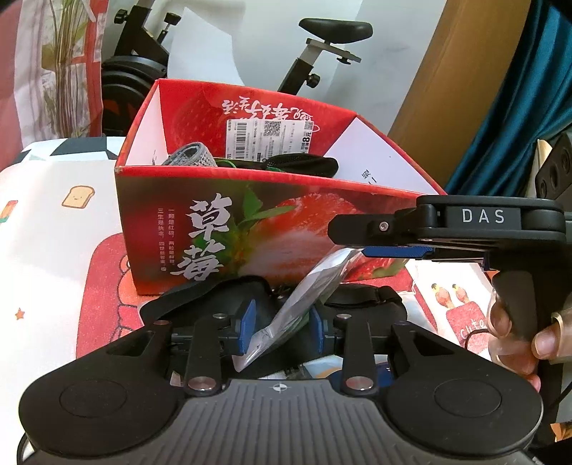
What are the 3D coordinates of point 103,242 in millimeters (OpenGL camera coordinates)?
(-188, -1, -238)

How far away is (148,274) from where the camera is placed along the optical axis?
19.5cm

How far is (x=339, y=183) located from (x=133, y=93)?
2.783 ft

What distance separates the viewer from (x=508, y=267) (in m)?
0.116

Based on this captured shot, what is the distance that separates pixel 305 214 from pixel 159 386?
0.157 metres

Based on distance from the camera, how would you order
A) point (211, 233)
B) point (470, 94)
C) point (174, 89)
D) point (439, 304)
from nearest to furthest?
point (211, 233)
point (174, 89)
point (439, 304)
point (470, 94)

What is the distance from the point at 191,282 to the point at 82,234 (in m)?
0.150

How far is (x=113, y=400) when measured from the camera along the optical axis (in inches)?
1.81

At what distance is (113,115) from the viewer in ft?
2.327

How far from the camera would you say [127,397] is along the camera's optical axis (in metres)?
0.048

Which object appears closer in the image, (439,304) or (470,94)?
(439,304)

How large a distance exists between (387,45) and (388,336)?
1.007m

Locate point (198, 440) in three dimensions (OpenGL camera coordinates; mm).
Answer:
(-17, -40, -41)

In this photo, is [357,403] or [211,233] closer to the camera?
[357,403]

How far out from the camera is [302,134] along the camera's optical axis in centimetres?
38.7

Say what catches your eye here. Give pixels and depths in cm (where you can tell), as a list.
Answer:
- printed cloth (53, 250): 20.6 cm
- clear plastic packet (307, 297)

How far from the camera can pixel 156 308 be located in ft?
0.574

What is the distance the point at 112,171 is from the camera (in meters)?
0.317
